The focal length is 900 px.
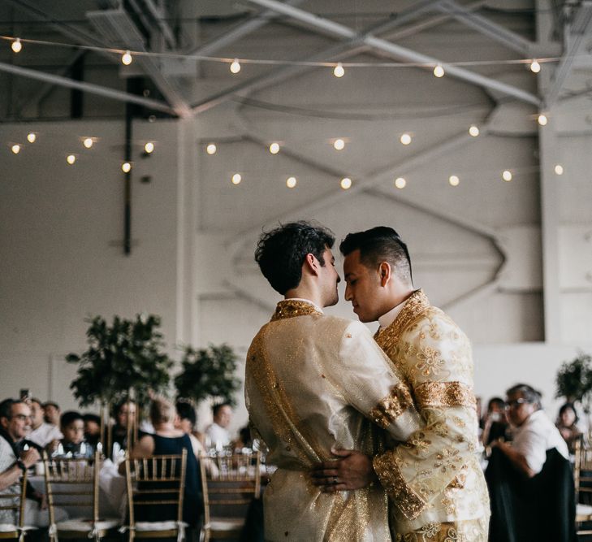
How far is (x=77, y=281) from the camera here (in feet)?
49.3

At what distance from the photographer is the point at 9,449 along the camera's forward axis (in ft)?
19.7

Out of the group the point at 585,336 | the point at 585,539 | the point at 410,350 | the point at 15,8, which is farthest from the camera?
the point at 585,336

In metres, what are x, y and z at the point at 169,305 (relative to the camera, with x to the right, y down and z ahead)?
(-2.07, 0.56, 14.69)

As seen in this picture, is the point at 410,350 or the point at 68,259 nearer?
the point at 410,350

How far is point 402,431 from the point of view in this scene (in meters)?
2.22

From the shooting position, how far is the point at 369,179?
14.6 m

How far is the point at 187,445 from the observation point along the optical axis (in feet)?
22.0

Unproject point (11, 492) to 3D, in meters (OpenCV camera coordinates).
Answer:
(-1.97, 1.53, 6.25)

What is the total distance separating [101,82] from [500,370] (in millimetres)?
8097

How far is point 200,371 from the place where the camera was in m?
12.0

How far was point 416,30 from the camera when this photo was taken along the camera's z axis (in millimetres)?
14695

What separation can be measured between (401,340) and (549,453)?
3157 mm

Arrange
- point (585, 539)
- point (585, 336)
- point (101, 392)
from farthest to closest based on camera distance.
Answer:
point (585, 336), point (101, 392), point (585, 539)

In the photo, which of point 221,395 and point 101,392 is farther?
point 221,395

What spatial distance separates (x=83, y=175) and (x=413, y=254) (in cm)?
566

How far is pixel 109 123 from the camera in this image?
15.2 meters

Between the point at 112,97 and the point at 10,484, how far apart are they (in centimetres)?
933

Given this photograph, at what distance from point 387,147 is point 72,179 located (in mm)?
5293

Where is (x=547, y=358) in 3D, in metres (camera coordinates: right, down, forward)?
(3.91, 1.36, 13.99)

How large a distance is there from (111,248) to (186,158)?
6.40 ft

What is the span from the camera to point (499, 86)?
44.4 ft

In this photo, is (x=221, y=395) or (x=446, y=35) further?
(x=446, y=35)
